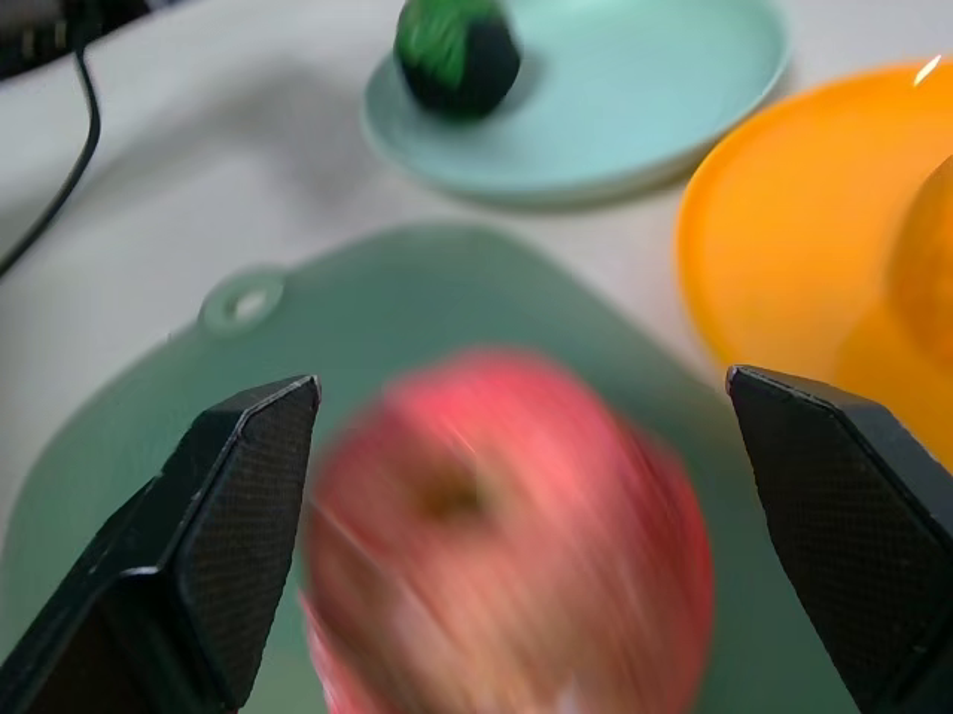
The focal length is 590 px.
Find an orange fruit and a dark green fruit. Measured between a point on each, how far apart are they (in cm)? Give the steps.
Orange fruit: at (932, 246), depth ≈ 16.6 cm
Dark green fruit: at (454, 51), depth ≈ 25.8 cm
Difference across the image ≈ 17.3 cm
Depth difference = 25.8 − 16.6 = 9.2 cm
Total distance = √(difference across the image² + depth difference²) = √(17.3² + 9.2²) = 19.6 cm
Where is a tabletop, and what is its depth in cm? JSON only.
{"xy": [225, 165], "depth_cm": 32.7}
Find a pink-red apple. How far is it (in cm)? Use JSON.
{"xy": [498, 542], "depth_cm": 10.1}
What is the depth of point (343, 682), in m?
0.10
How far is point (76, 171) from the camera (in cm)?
34.5
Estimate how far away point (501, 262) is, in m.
0.23
